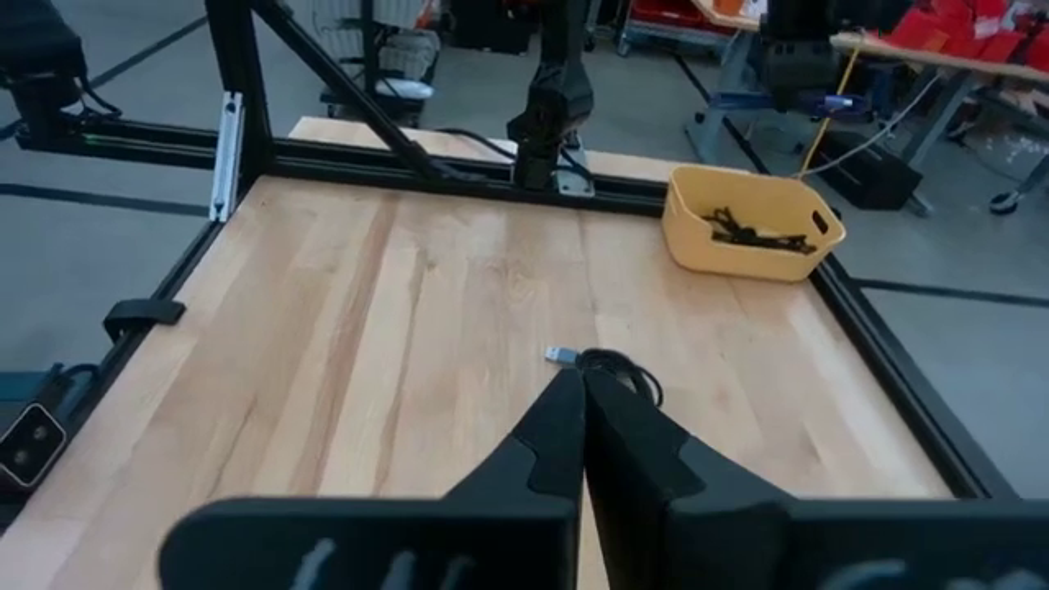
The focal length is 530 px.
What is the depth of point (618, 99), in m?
3.374
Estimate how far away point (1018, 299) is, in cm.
225.8
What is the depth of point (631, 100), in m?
3.382
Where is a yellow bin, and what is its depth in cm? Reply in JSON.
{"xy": [774, 204], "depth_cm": 70.7}
